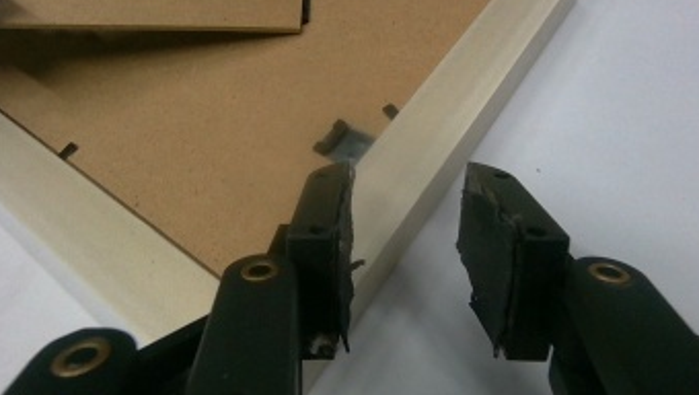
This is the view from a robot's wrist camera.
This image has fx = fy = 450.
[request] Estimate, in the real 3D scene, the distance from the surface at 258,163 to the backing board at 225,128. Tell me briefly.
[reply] Looks like 0.026 meters.
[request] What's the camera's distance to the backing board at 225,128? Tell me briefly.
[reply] Looks like 0.161 meters.
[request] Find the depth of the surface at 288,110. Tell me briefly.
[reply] Depth: 0.161 meters.
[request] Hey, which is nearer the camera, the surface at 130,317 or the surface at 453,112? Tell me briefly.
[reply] Going with the surface at 130,317.
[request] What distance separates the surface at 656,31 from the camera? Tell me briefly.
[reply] Around 0.169 meters.
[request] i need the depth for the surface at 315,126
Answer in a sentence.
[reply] I'd estimate 0.153 meters.
